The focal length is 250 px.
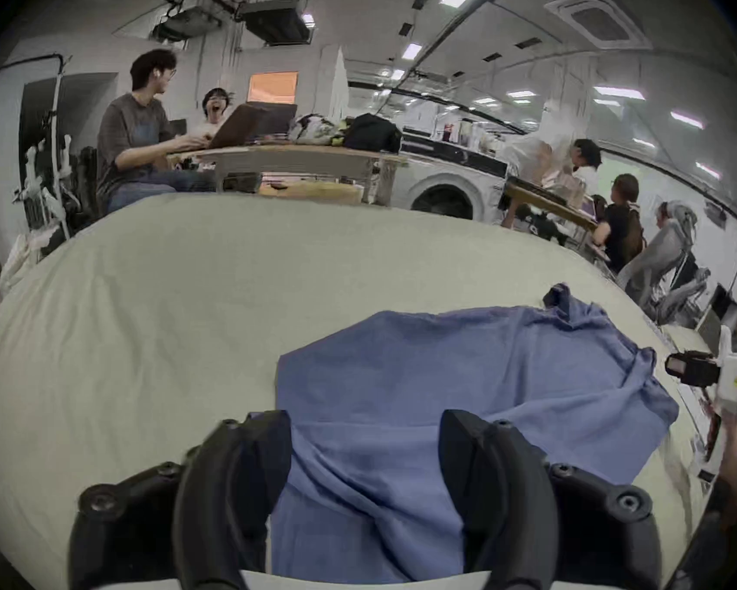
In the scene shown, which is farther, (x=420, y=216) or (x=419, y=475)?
(x=420, y=216)

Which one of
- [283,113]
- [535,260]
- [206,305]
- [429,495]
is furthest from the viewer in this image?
[283,113]

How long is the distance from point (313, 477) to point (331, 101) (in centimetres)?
641.0

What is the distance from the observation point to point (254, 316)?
0.905ft

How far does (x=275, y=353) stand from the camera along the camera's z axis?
23.6cm

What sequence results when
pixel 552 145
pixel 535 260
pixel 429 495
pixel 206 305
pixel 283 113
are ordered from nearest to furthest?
1. pixel 429 495
2. pixel 206 305
3. pixel 535 260
4. pixel 283 113
5. pixel 552 145

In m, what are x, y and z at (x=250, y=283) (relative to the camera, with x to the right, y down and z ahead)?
(-0.170, -0.018, 0.331)

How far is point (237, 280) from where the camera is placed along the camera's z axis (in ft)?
1.087

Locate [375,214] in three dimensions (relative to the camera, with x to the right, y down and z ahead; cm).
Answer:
(2.3, -25.3, 74.8)

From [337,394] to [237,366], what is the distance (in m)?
0.102

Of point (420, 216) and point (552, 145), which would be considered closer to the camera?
point (420, 216)

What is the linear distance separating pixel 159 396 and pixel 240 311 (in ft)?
0.469

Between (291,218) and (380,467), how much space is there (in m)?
0.588

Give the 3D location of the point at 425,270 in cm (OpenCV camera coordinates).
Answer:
(10.7, -4.5, 45.6)

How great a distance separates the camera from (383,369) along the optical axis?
24.0 centimetres

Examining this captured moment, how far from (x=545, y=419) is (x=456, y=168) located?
1139mm

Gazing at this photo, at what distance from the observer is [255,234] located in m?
0.484

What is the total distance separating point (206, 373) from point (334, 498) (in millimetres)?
161

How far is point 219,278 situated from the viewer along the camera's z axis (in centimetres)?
32.6

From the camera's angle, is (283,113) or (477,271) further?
(283,113)

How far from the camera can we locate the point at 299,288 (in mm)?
342

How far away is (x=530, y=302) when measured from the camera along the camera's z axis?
1.413 ft

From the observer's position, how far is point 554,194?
45.40 inches
